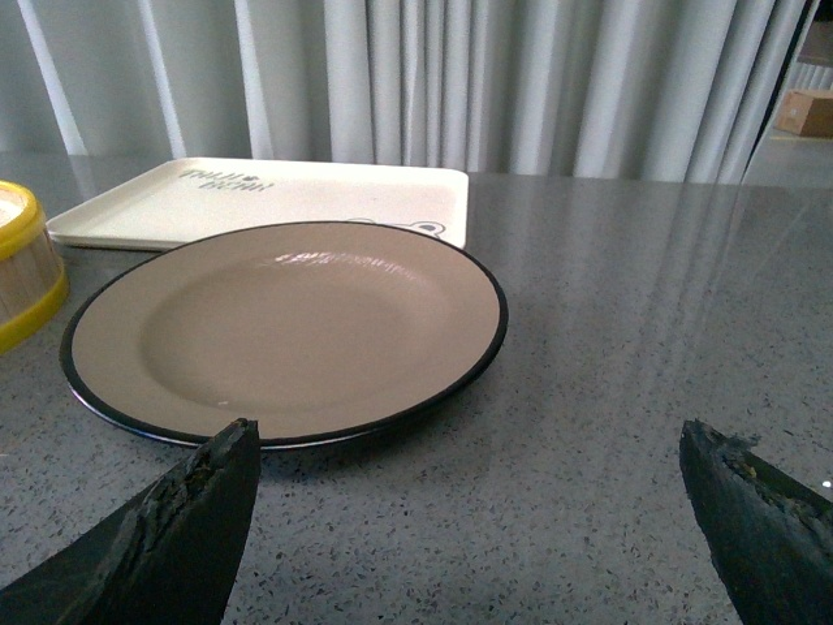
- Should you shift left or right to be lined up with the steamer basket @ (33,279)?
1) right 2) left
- 2
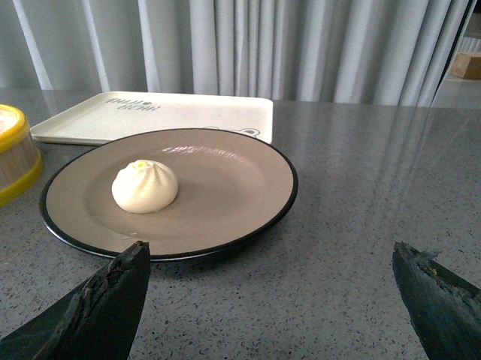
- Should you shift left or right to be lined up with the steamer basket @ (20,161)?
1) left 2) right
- 1
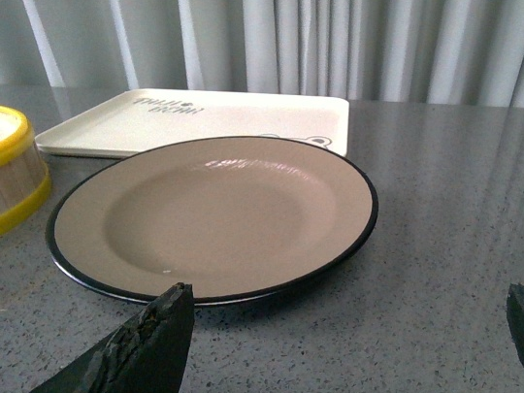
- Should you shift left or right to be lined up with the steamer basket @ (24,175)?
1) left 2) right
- 1
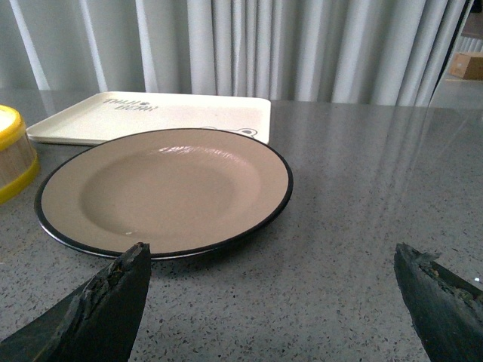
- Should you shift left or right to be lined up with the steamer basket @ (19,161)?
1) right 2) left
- 2
